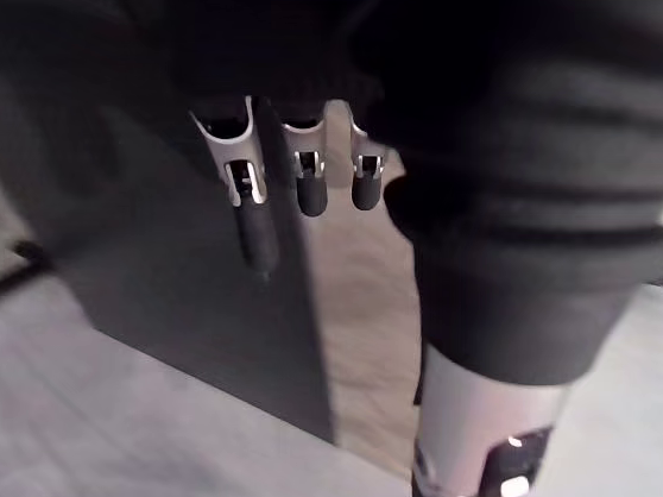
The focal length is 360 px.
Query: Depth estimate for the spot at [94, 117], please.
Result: The spot at [94, 117] has a depth from the camera of 0.259 m.
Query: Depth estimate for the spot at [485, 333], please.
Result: The spot at [485, 333] has a depth from the camera of 0.071 m.
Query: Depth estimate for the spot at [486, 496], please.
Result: The spot at [486, 496] has a depth from the camera of 0.089 m.
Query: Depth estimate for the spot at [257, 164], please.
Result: The spot at [257, 164] has a depth from the camera of 0.133 m.
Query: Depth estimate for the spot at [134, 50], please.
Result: The spot at [134, 50] has a depth from the camera of 0.196 m.
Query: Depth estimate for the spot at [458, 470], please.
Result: The spot at [458, 470] has a depth from the camera of 0.089 m.
